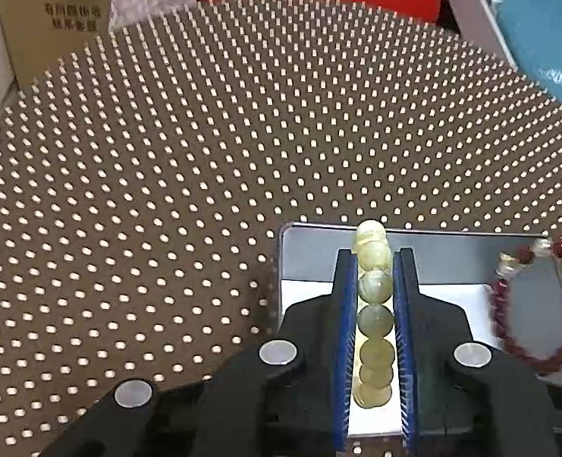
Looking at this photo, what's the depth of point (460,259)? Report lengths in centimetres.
23.7 cm
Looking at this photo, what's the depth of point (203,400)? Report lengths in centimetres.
7.2 cm
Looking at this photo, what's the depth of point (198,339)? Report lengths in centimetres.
24.9 cm
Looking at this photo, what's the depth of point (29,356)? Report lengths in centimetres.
22.8 cm
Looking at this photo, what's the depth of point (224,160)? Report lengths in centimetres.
30.8 cm
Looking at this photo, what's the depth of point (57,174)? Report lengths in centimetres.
28.5 cm
